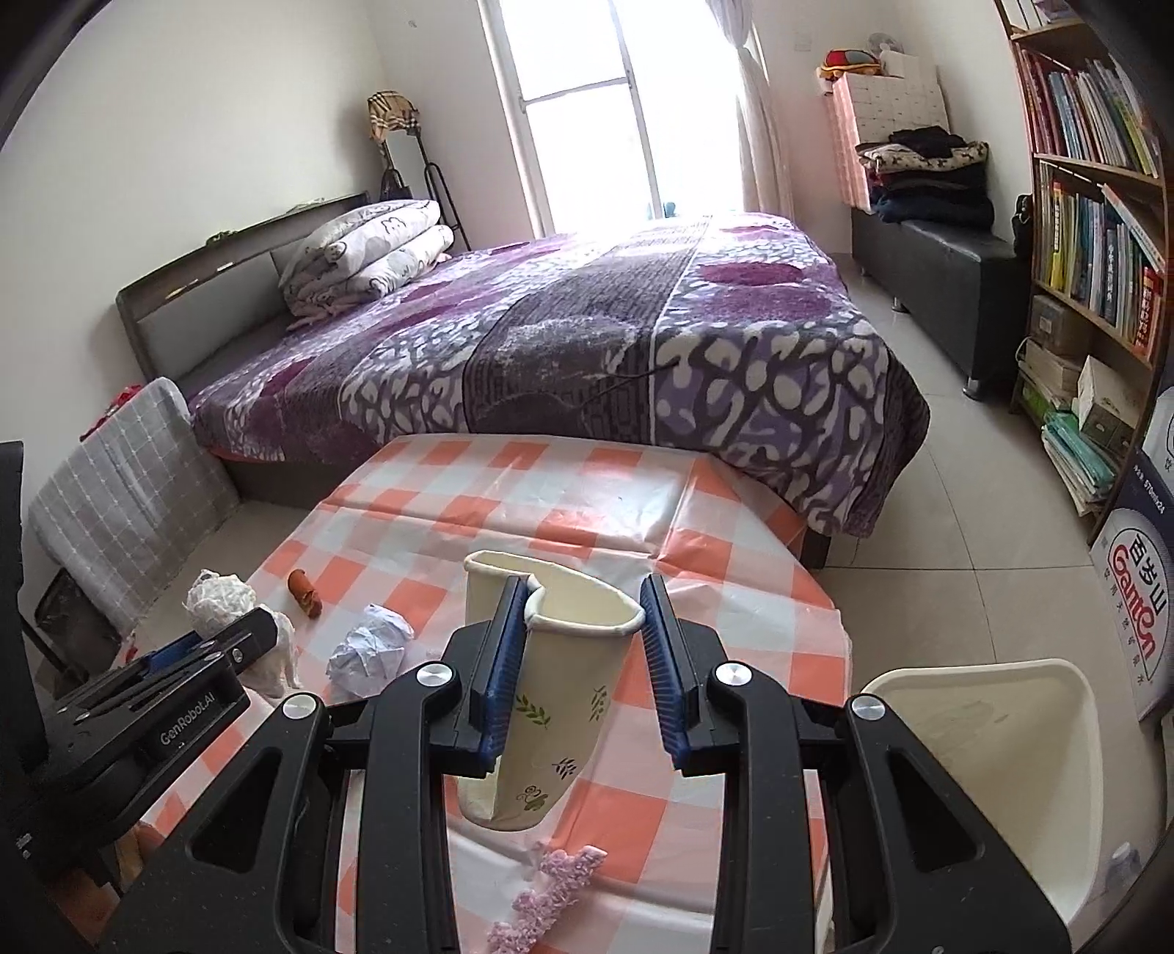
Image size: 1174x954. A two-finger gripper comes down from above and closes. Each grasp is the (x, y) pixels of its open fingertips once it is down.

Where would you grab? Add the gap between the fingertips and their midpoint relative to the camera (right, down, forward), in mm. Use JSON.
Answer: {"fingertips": [[291, 608], [322, 582]], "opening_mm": 45, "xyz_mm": [-288, 119, 390]}

